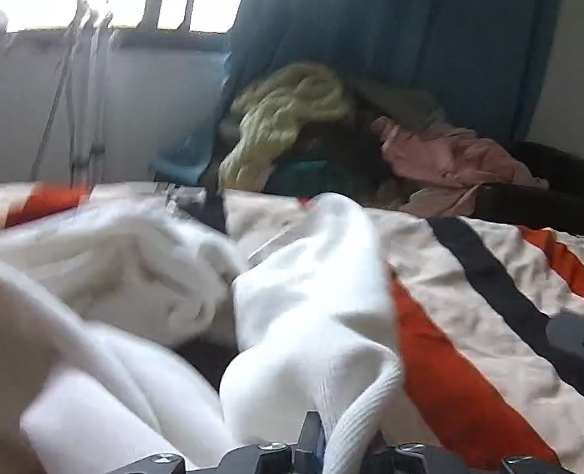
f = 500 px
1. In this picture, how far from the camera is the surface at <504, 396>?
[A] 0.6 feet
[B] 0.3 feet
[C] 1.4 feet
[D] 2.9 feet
C
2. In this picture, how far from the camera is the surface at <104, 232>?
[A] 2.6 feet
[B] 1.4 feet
B
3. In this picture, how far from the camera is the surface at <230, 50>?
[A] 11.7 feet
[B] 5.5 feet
B
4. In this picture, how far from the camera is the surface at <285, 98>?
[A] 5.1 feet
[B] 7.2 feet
A
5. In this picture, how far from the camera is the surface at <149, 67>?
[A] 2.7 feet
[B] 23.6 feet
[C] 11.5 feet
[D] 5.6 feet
D
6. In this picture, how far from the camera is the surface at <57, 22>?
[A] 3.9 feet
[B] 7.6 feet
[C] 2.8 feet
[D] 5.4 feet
D
